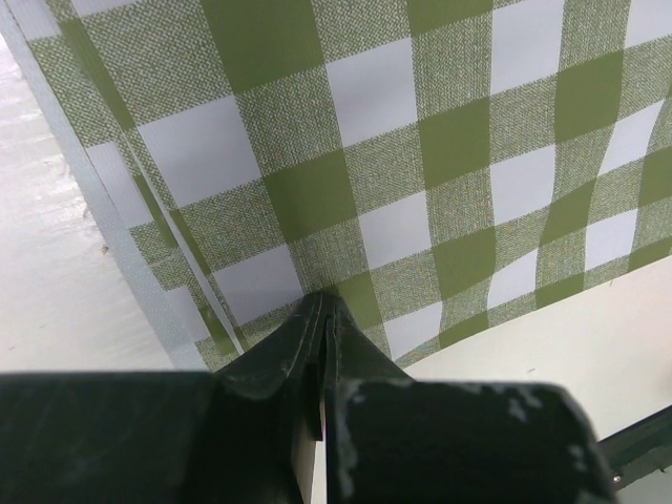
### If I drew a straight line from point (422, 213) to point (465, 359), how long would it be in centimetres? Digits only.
9.3

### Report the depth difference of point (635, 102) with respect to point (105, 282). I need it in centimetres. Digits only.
2.4

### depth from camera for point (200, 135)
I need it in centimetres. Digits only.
10.4

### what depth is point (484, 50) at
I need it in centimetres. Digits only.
11.6

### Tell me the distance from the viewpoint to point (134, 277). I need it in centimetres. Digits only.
12.0

